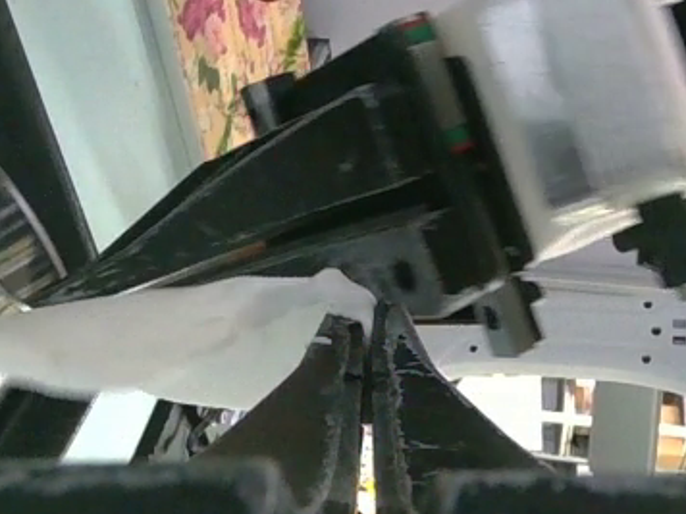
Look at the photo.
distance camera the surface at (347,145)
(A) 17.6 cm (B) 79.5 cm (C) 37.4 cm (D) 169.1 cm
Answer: (A) 17.6 cm
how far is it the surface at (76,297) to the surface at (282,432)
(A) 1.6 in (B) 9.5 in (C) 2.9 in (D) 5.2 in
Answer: (D) 5.2 in
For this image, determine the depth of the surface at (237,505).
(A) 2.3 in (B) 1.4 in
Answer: (B) 1.4 in
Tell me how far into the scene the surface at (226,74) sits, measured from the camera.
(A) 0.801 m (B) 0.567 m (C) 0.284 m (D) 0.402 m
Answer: (B) 0.567 m
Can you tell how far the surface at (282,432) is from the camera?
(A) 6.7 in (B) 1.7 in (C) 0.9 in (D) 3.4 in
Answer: (D) 3.4 in
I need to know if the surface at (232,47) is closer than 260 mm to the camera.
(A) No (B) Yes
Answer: (A) No
